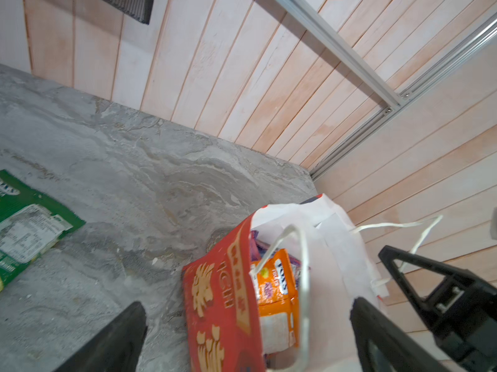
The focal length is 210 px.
**What's the sideways direction that gets the gripper clear of the green packet seen at (12, 221)?**
Right

**If you had to move the orange packet seen at (275, 288) by hand to line it up with the gripper, which sideways direction in the image would you move it?**
Left

**To head to the orange packet seen at (275, 288), should the green packet seen at (12, 221) move down or up in the image?**
Down

